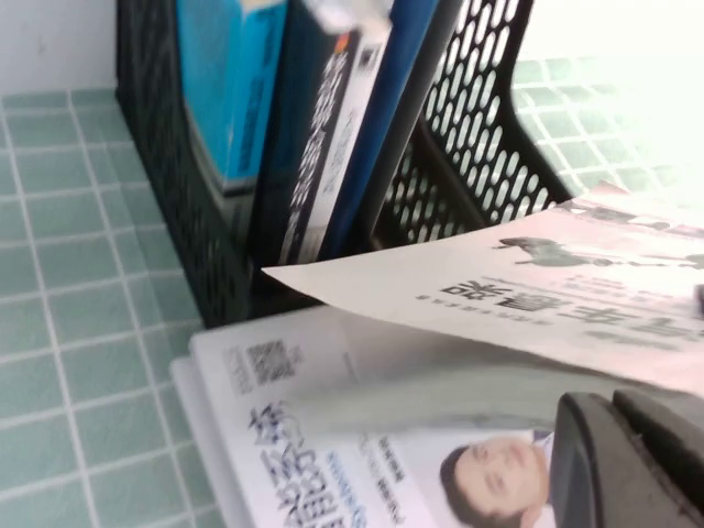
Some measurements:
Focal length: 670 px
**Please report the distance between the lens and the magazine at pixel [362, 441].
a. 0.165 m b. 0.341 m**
b.

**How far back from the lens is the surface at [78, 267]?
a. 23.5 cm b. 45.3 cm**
b.

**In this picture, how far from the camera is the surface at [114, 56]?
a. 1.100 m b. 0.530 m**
b.

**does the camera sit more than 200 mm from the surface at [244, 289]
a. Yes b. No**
a.

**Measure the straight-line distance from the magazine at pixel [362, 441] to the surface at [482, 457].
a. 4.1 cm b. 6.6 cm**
b.

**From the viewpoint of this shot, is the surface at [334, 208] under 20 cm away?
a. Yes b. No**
b.

